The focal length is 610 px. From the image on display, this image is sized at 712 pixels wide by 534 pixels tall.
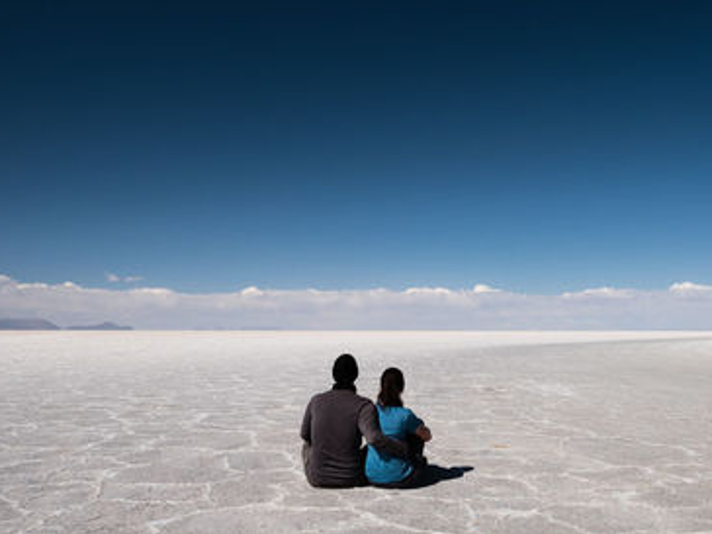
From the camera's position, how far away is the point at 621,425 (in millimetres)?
7676

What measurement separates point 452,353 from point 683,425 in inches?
695

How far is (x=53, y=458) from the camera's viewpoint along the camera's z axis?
19.0ft

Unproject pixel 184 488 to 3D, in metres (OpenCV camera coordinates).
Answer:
(-1.35, 1.75, 4.82)

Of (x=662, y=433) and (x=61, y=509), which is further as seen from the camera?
(x=662, y=433)

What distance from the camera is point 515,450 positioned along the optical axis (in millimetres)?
6151

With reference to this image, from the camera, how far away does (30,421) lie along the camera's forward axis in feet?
25.7

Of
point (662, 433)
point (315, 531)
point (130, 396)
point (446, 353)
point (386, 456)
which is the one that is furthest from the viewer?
point (446, 353)

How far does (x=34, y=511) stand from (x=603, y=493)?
413 centimetres

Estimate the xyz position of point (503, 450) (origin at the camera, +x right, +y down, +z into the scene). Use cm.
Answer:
(150, 187, 615)

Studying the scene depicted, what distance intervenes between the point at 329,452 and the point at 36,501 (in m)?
2.15

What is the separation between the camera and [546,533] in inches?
149

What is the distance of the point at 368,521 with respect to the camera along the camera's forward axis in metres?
3.98

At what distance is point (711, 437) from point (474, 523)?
14.5ft

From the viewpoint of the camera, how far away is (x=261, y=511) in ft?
13.8

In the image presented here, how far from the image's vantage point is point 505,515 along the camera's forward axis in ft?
13.5

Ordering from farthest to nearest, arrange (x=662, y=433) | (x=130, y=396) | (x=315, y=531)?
(x=130, y=396)
(x=662, y=433)
(x=315, y=531)

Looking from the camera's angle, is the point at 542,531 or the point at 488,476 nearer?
the point at 542,531

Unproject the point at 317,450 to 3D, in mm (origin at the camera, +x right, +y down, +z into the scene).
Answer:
(-286, 1391, 4597)

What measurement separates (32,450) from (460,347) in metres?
27.0

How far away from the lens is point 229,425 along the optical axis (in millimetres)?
7660

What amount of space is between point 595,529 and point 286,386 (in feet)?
29.1
